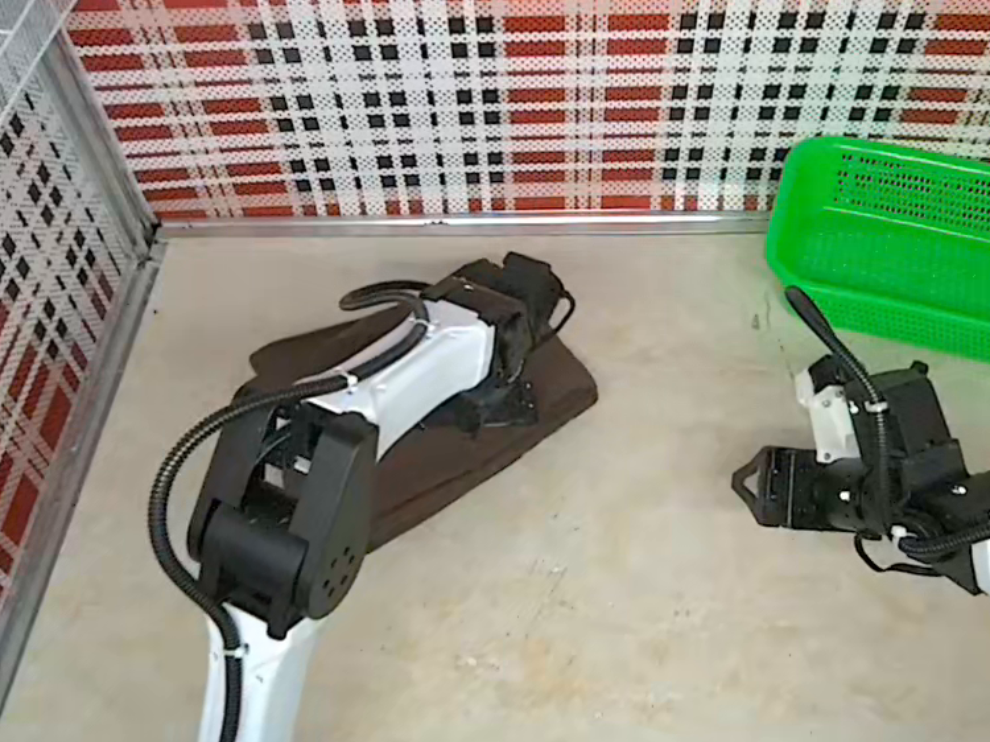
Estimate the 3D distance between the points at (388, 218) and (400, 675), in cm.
63.2
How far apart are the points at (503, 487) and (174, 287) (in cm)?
50.7
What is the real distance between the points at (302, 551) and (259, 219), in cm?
85.2
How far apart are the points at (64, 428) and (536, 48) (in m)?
0.696
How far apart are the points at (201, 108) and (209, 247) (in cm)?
18.8
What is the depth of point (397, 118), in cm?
118.8
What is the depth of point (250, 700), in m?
0.602
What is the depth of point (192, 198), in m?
1.270
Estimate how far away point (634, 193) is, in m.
1.293
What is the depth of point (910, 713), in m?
0.855
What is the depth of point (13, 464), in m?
1.010
